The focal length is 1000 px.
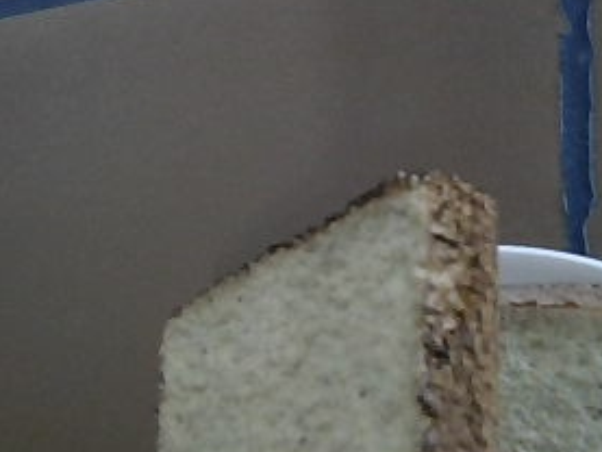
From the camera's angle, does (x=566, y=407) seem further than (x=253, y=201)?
No

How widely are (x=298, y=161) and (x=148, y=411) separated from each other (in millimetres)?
94

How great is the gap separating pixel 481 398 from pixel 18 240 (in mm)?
254

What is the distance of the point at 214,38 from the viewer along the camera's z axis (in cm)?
34.3

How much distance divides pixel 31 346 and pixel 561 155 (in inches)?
7.68

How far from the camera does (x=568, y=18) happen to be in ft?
0.922

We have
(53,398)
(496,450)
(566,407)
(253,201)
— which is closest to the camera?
(496,450)

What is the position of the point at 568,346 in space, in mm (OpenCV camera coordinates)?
(56, 25, 210)

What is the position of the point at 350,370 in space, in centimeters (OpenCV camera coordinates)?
(0.8, 2.2, 15.3)

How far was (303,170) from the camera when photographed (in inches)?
12.46

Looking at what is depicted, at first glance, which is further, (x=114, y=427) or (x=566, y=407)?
(x=114, y=427)

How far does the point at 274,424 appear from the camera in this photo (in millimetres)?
160

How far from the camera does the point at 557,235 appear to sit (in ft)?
0.889

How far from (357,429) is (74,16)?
26.8 cm

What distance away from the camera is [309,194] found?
0.314m

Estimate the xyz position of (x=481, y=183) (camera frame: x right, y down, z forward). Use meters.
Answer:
(0.052, -0.012, 0.285)

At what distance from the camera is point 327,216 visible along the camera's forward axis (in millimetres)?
309

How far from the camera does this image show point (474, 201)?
163 millimetres

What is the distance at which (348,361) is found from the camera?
0.504ft

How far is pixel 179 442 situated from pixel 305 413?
2.7 cm

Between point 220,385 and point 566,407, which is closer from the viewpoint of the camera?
point 220,385

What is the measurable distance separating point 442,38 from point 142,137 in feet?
0.369

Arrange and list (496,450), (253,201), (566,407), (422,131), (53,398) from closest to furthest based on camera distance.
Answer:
(496,450) → (566,407) → (422,131) → (253,201) → (53,398)
